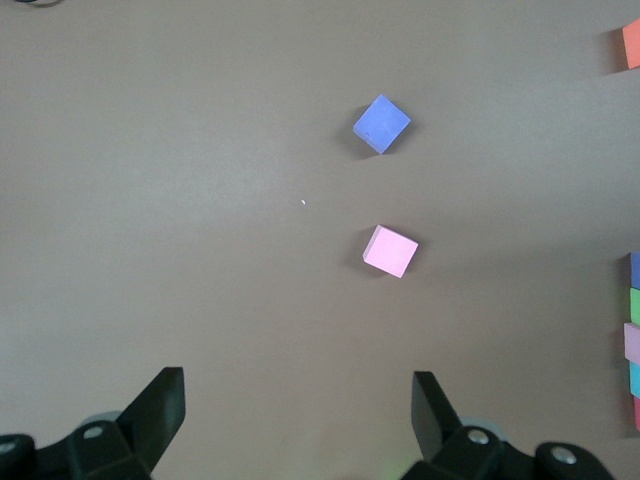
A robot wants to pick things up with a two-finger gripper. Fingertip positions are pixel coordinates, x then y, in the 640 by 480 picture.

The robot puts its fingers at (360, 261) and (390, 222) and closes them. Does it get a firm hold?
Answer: Yes

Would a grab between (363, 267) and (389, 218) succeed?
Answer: Yes

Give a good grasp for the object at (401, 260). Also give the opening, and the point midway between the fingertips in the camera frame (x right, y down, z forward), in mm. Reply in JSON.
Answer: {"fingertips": [[365, 238], [411, 260]], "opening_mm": 83, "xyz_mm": [105, 8, 623]}

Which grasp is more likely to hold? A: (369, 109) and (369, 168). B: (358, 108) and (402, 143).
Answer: B

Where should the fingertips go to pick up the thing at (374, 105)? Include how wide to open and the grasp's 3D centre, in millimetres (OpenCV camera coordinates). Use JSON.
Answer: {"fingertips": [[359, 110], [399, 144]], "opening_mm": 80, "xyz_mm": [87, -180, 594]}

